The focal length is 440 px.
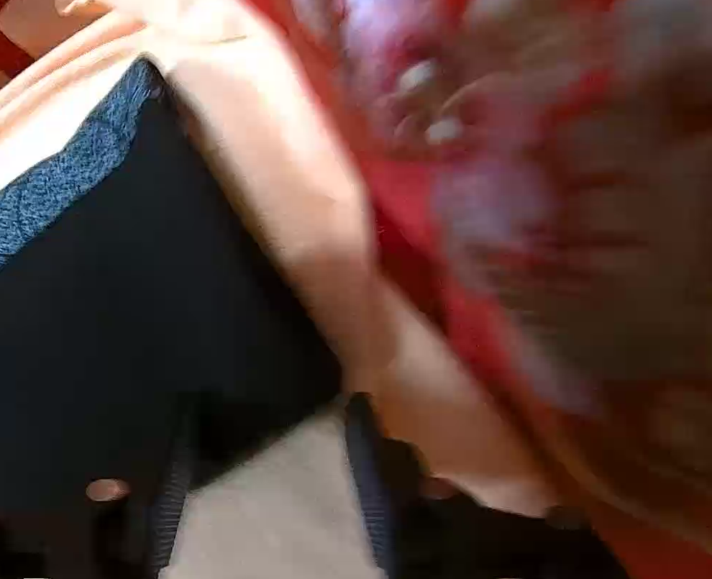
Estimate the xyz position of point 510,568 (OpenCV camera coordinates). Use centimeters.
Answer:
(3.2, 5.2, 6.9)

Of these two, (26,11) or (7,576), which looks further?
(26,11)

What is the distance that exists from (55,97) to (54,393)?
0.496 feet

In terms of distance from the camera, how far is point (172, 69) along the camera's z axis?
17.6 cm

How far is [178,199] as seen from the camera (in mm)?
163

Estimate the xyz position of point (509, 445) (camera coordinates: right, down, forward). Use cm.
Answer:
(6.1, 5.9, 15.7)

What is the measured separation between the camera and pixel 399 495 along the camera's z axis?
0.083 m

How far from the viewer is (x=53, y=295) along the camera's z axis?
0.157 m

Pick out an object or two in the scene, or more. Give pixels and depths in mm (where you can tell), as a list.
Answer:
- peach cloth [281,560]
- red embroidered floral cloth [569,165]
- pants [80,308]: 157 mm
- waistband [29,208]: 158 mm

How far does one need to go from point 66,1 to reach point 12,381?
0.193 metres

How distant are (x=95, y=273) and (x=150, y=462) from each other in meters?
0.106

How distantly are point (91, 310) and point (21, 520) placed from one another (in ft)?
0.371

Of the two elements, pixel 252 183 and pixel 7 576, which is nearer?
pixel 7 576

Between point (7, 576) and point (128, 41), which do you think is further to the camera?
point (128, 41)

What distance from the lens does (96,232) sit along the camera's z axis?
0.161 meters

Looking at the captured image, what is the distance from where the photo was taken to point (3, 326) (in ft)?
0.508

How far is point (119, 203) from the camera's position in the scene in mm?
162

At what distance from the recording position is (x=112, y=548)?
62mm
